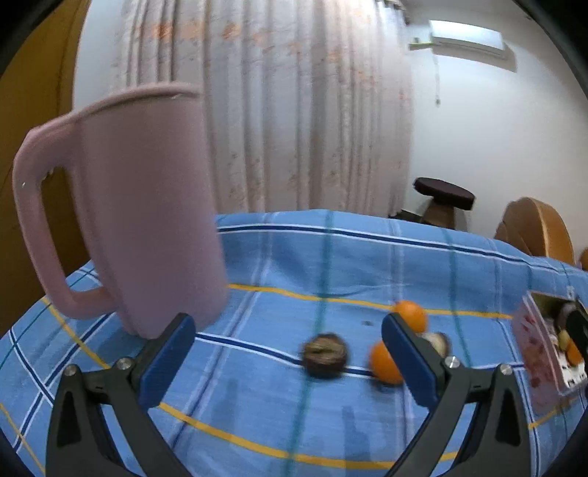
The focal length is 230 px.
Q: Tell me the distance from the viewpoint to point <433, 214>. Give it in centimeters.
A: 165.4 cm
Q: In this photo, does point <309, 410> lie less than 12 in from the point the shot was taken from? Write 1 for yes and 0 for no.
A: 1
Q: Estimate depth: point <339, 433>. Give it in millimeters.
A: 112 mm
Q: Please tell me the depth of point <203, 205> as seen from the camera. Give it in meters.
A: 0.177 m
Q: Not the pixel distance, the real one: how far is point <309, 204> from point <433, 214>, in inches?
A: 47.8 in
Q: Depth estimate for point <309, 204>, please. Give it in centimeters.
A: 127.9 cm
